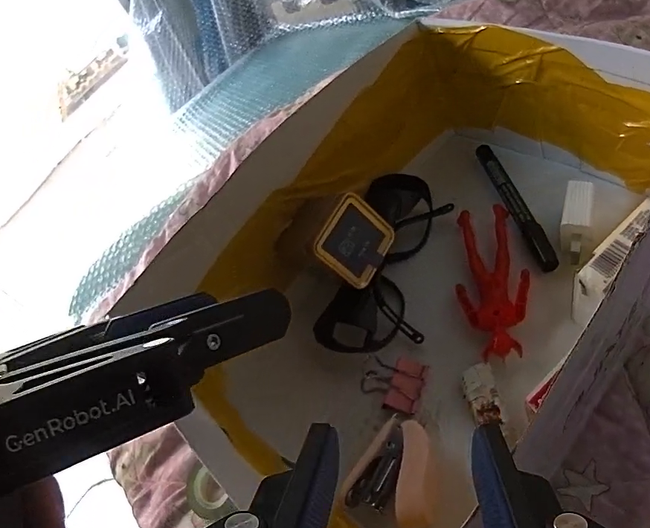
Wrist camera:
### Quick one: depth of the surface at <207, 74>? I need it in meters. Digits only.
0.898

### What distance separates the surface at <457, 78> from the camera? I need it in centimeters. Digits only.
33.5

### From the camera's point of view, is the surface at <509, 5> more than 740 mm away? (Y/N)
N

